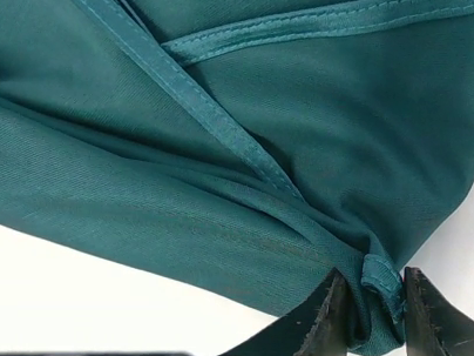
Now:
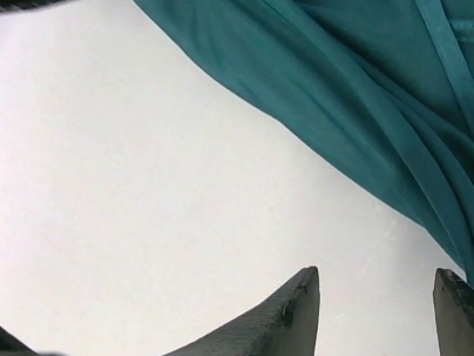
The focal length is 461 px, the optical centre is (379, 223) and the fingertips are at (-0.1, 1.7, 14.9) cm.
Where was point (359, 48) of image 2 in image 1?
[90, 123]
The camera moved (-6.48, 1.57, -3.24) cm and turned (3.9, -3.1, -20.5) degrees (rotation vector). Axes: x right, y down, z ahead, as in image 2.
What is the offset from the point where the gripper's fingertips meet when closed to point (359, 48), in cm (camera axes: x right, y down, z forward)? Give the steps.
Same point in image 1: (90, 123)
Lens distortion: small
With the camera's turn undone = (90, 123) rotated by (-3.9, 3.1, 20.5) degrees = (173, 72)
Shift in x = 173 - 359 = -186 px
Pixels from centre = 173 - 379 = -206 px
Depth = (focal length * move right - pixels from centre * move ahead) / shift = (461 * (-6.48) - (-206) * (-3.24)) / (-186) = (-2987.28 - 667.44) / (-186) = -3654.72 / (-186) = 19.6 cm
Right of the camera = (x - centre x) * depth / focal length = (359 - 379) * 19.6 / 461 = -0.9 cm
Down from the camera = (y - centre y) * depth / focal length = (48 - 223) * 19.6 / 461 = -7.4 cm
Offset = (right, down, depth) - fingertips = (-0.9, -7.4, 19.6) - (-0.1, 1.7, 14.9) = (-0.8, -9.1, 4.7) cm
Is that point where the fingertips would close? no
